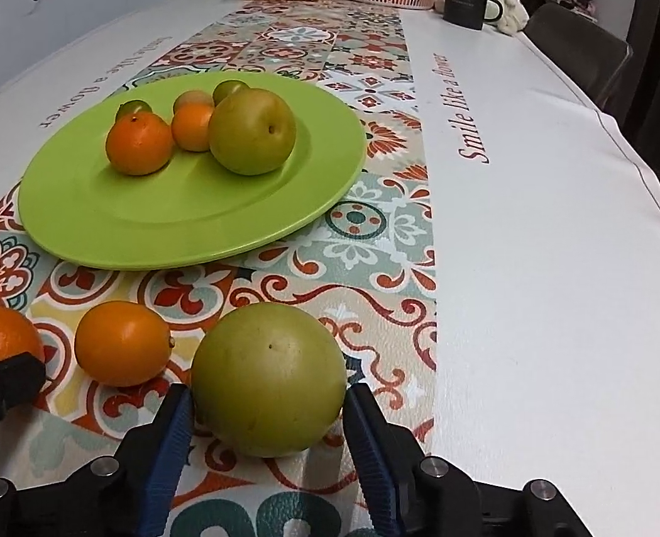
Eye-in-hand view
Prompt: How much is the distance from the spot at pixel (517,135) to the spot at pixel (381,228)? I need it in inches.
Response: 7.9

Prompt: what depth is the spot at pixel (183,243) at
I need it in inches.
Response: 6.2

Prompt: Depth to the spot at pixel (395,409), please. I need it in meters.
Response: 0.137

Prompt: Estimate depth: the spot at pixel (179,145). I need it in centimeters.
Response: 21.8

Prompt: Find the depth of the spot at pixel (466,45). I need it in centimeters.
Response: 50.8

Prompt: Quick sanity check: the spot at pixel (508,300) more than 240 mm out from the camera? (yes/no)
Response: no

